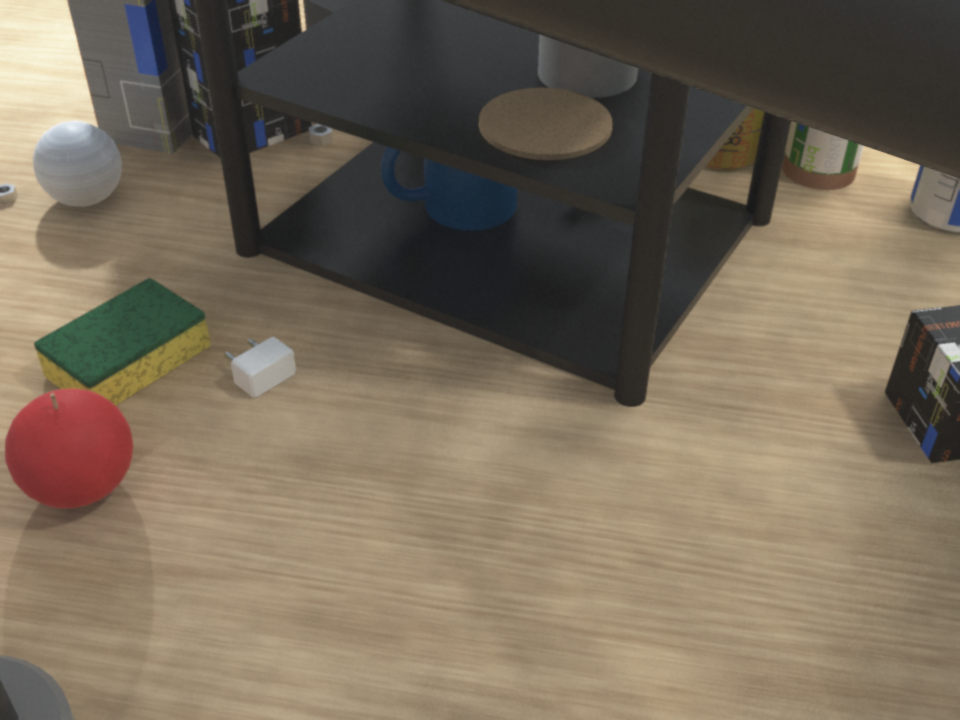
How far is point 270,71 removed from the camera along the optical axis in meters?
0.787

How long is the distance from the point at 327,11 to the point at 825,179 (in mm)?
489

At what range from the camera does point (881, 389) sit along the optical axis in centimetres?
75.5

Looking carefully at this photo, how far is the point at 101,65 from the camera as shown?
0.936 meters

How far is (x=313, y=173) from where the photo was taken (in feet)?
3.126

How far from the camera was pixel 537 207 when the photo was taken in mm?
898

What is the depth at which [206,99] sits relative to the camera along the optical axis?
3.078ft

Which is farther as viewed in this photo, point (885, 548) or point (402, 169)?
point (402, 169)

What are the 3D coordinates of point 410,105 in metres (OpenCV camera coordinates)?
(-0.046, -0.169, 0.752)

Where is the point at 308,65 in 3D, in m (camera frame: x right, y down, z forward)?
(-0.120, -0.207, 0.794)

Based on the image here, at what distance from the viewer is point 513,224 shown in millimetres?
880

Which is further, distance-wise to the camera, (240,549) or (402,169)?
(402,169)

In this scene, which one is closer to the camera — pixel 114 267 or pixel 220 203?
pixel 114 267

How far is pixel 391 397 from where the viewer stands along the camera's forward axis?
2.449 ft

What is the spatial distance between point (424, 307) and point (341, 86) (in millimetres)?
162

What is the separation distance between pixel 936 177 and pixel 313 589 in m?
0.573

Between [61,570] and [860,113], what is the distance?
52.6 cm
